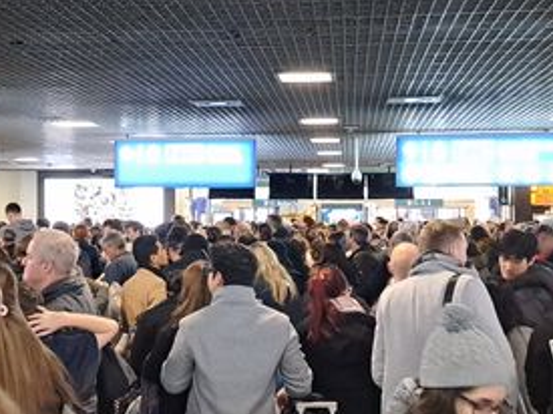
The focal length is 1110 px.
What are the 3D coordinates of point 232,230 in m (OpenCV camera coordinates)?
(-0.49, 0.26, 12.14)

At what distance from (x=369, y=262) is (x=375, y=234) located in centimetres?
790

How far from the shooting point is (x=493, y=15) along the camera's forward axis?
313 inches

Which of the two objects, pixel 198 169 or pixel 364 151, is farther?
pixel 364 151

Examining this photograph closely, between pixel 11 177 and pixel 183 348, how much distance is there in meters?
28.7

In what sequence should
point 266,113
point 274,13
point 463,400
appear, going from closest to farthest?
point 463,400 < point 274,13 < point 266,113

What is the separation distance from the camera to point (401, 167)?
49.4ft

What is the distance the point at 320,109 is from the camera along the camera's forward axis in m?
14.5

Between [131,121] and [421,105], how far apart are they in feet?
13.9

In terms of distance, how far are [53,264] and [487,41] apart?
17.2ft

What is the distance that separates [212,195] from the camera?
27.3 m

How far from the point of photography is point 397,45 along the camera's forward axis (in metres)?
9.26

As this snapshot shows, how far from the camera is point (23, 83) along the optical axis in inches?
458

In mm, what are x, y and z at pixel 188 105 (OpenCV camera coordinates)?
(-1093, -1249, 13629)

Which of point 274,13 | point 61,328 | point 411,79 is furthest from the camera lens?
point 411,79

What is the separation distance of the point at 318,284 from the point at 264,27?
342 cm

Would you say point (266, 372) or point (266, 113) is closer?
point (266, 372)

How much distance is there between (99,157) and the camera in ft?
81.9

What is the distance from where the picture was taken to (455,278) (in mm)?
5017

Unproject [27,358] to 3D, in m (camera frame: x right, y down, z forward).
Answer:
(-0.73, 0.45, 3.21)

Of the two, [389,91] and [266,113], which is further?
[266,113]

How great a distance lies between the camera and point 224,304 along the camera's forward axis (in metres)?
4.56

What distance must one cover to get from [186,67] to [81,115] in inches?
192
